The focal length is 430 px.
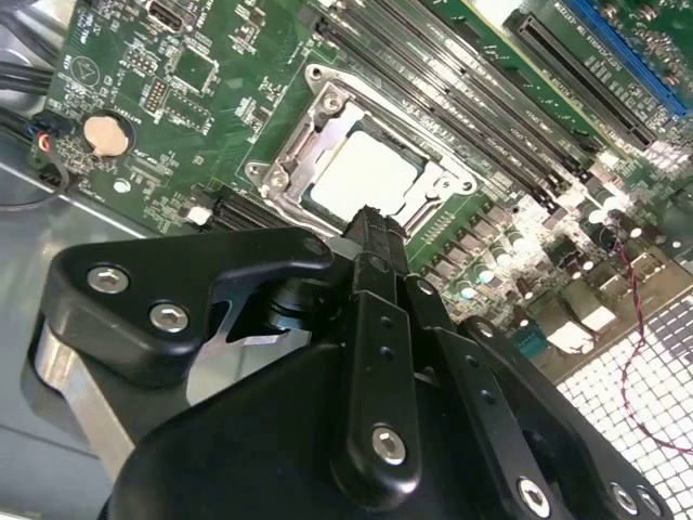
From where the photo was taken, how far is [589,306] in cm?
23.9

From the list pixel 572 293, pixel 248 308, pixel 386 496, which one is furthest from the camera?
pixel 572 293

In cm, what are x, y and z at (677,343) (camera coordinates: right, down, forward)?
(16.4, 4.2, 21.0)

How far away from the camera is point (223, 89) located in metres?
0.195

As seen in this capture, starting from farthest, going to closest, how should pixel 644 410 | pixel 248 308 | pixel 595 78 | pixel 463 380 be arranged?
pixel 644 410, pixel 595 78, pixel 248 308, pixel 463 380

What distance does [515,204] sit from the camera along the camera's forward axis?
0.751 feet

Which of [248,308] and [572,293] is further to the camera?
[572,293]

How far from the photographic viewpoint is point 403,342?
8.8cm

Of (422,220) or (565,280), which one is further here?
(565,280)

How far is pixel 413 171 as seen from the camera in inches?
8.26

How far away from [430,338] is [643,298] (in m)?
0.196

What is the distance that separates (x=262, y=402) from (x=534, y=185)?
0.648 ft

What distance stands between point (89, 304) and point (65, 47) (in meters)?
0.176

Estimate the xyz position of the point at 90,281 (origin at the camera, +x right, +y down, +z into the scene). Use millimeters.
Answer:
(-41, 4, 68)

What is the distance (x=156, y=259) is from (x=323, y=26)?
0.429 feet

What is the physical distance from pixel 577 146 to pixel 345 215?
11.6cm

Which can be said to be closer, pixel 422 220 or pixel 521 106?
pixel 521 106

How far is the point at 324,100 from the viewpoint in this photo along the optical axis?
0.631 ft

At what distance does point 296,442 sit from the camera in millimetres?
64

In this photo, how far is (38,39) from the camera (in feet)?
0.642

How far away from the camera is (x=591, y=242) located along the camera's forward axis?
0.242m

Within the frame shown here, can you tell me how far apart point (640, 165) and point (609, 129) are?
0.030 metres

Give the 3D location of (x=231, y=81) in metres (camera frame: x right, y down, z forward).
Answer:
(-0.051, -0.080, 0.193)
